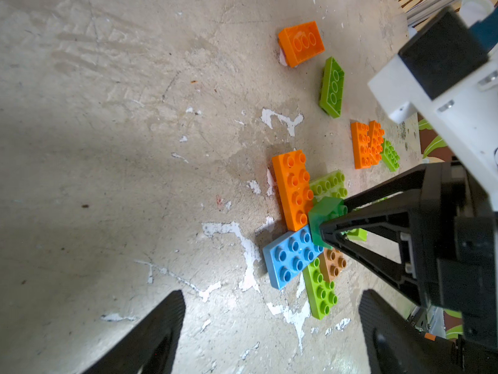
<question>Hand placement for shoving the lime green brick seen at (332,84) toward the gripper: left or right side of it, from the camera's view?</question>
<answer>Right</answer>
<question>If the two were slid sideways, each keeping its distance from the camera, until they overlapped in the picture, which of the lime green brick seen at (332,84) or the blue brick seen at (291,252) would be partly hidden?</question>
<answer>The lime green brick</answer>
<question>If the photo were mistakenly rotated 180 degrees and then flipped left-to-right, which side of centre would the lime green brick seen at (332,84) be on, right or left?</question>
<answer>Right</answer>
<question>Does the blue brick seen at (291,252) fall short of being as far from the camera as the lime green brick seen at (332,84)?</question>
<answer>Yes</answer>
